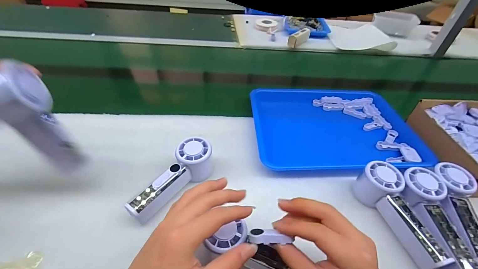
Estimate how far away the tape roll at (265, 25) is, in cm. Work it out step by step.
Edges: (255, 22), (277, 27)
True size ≈ 9.5 cm
Size in pixels = √((277 - 255)² + (27 - 22)²) = 23 px
Focal length ≈ 230 px
Depth = focal length × true size / size in pixels = 230 × 9.5 / 23 = 95.0 cm
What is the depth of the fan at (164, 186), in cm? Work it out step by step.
Edges: (209, 143), (138, 222)
True size ≈ 16.7 cm
Size in pixels = √((209 - 138)² + (222 - 143)²) = 106 px
Depth = focal length × true size / size in pixels = 230 × 16.7 / 106 = 36.2 cm
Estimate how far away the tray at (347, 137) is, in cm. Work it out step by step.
Edges: (259, 158), (437, 158)
True size ≈ 40.1 cm
Size in pixels = 437 - 259 = 178 px
Depth = focal length × true size / size in pixels = 230 × 40.1 / 178 = 51.8 cm
